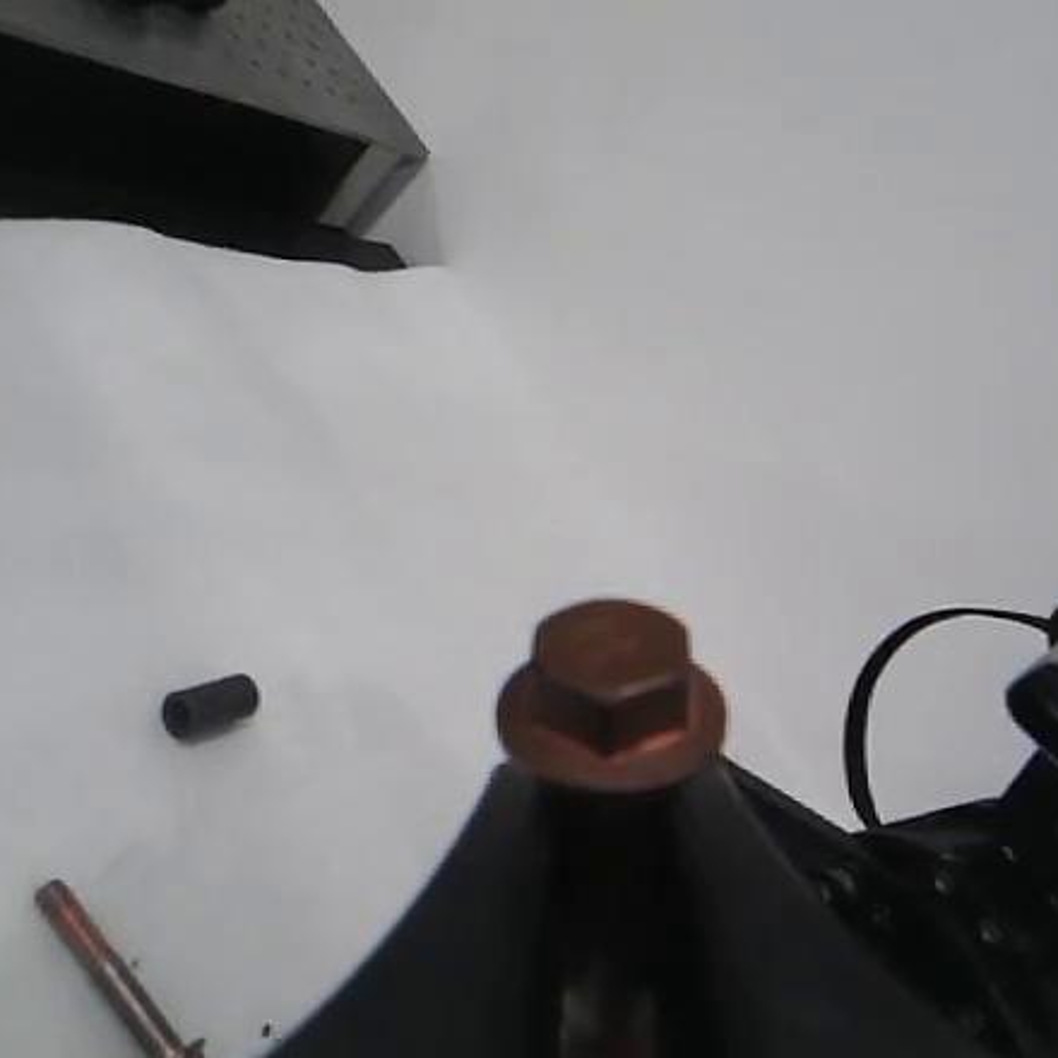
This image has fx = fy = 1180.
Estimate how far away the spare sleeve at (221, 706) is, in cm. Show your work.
Actual size ≈ 3.7 cm
Edge pixels: (165, 724), (259, 695)
Size in pixels = √((259 - 165)² + (724 - 695)²) = 98 px
Distance from the camera = focal length × actual size / size in pixels = 1180 × 3.7 / 98 = 44.6 cm
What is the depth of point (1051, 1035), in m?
0.216
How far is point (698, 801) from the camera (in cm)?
10.3
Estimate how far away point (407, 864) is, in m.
0.474
